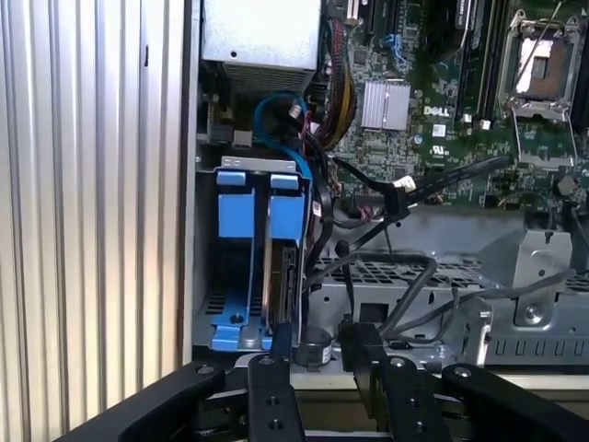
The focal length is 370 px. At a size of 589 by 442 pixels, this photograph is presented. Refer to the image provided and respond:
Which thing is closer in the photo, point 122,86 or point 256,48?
point 256,48

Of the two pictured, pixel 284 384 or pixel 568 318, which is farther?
pixel 568 318

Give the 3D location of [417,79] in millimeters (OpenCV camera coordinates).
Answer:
(118, -140, 348)

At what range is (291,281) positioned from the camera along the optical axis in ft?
0.78

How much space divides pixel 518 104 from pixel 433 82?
0.09 m

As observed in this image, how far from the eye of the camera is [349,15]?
1.051 ft

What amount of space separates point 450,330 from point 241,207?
193 mm

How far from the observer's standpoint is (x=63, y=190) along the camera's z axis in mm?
358

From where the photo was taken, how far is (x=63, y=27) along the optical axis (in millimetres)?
334

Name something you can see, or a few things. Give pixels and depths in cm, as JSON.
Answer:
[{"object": "blue-framed disk", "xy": [242, 214], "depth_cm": 22.0}]

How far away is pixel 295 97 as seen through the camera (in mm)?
259

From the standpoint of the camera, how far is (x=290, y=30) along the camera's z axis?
0.644 feet

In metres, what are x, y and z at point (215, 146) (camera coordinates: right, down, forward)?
(-0.054, -0.053, 0.246)

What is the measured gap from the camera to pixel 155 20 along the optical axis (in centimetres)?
34.1

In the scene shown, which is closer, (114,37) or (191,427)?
(191,427)

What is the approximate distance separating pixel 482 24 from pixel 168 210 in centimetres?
34.4

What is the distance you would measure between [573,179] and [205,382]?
0.43 metres

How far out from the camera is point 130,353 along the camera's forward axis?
15.49 inches
